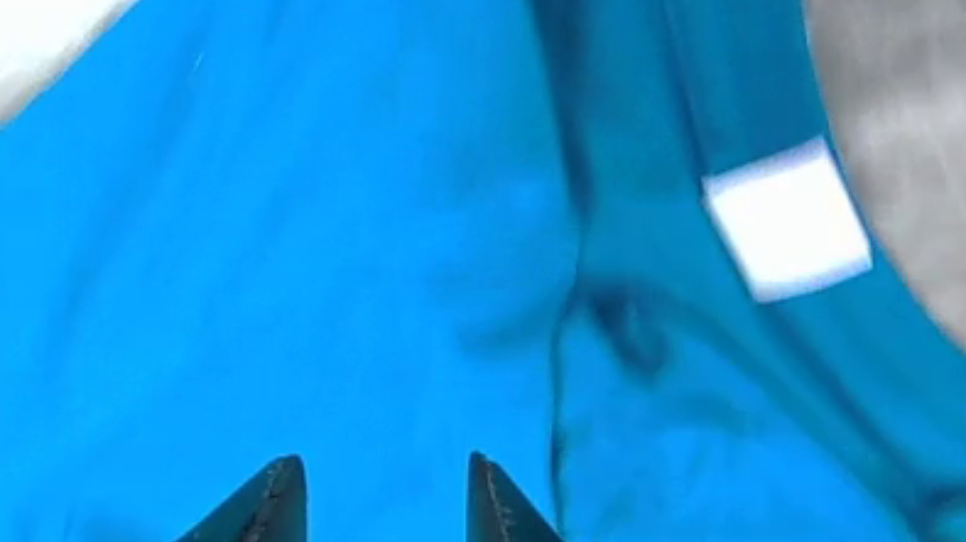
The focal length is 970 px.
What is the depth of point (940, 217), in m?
0.188
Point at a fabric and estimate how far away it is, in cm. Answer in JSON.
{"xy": [356, 207], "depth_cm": 20.1}
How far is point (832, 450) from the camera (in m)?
0.218
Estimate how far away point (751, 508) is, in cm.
23.0
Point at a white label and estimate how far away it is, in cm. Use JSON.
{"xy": [785, 219], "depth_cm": 19.1}
